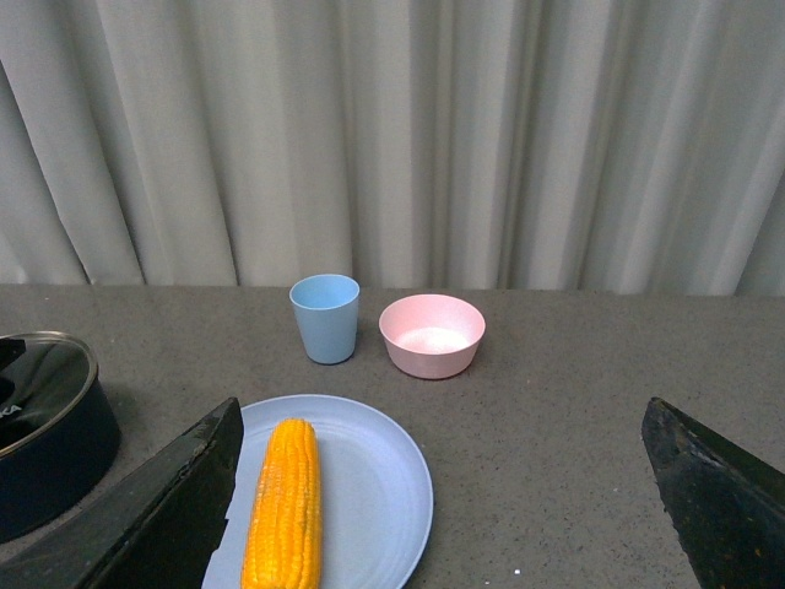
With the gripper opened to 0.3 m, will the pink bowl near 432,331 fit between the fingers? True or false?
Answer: true
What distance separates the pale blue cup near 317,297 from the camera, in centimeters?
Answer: 58.2 cm
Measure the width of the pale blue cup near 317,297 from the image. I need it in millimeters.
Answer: 67 mm
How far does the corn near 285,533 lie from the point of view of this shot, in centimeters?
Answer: 32.6 cm
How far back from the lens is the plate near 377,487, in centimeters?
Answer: 40.8 cm
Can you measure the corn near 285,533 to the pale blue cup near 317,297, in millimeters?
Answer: 302 mm
